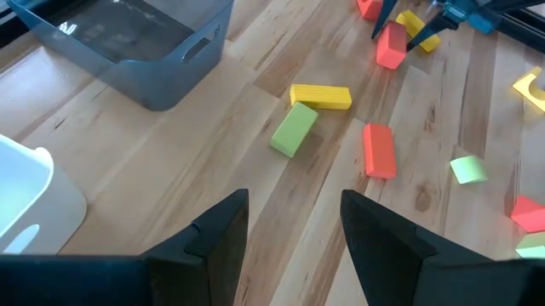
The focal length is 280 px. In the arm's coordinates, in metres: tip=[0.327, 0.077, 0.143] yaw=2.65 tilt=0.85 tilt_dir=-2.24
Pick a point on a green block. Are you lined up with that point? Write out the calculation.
Green block: at (298, 122)
Going straight down, the gripper lands at: (253, 257)
Error right in the picture: about 0.043 m
Error up in the picture: about 0.139 m
Picture right, in the arm's axes = (cos(yaw), sin(yaw)) = (cos(2.65), sin(2.65)) = (-0.882, 0.472)
Picture up, in the arm's axes = (-sin(yaw), cos(yaw)) = (-0.472, -0.882)
Move = error right * picture right + error up * picture up = 0.043 * (-0.882, 0.472) + 0.139 * (-0.472, -0.882) = (-0.104, -0.102) m
Target = tip + move = (0.327, 0.077) + (-0.104, -0.102) = (0.223, -0.025) m
Length of the move = sqrt((-0.104)^2 + (-0.102)^2) = 0.146 m
Lined up (within 0.02 m)? 0.146 >= 0.02, so no
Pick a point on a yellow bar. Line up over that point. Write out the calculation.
Yellow bar: at (318, 97)
Going straight down, the gripper lands at: (253, 257)
Error right in the picture: about 0.068 m
Error up in the picture: about 0.175 m
Picture right, in the arm's axes = (cos(yaw), sin(yaw)) = (cos(2.65), sin(2.65)) = (-0.882, 0.472)
Picture up, in the arm's axes = (-sin(yaw), cos(yaw)) = (-0.472, -0.882)
Move = error right * picture right + error up * picture up = 0.068 * (-0.882, 0.472) + 0.175 * (-0.472, -0.882) = (-0.143, -0.122) m
Target = tip + move = (0.327, 0.077) + (-0.143, -0.122) = (0.184, -0.045) m
Length of the move = sqrt((-0.143)^2 + (-0.122)^2) = 0.188 m
Already lined up (within 0.02 m)? 0.188 >= 0.02, so no
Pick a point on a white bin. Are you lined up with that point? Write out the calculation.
White bin: at (43, 200)
Going straight down, the gripper lands at: (253, 257)
Error right in the picture: about -0.137 m
Error up in the picture: about 0.019 m
Picture right, in the arm's axes = (cos(yaw), sin(yaw)) = (cos(2.65), sin(2.65)) = (-0.882, 0.472)
Picture up, in the arm's axes = (-sin(yaw), cos(yaw)) = (-0.472, -0.882)
Move = error right * picture right + error up * picture up = -0.137 * (-0.882, 0.472) + 0.019 * (-0.472, -0.882) = (0.112, -0.081) m
Target = tip + move = (0.327, 0.077) + (0.112, -0.081) = (0.439, -0.004) m
Length of the move = sqrt(0.112^2 + (-0.081)^2) = 0.138 m
Lined up (within 0.02 m)? 0.138 >= 0.02, so no
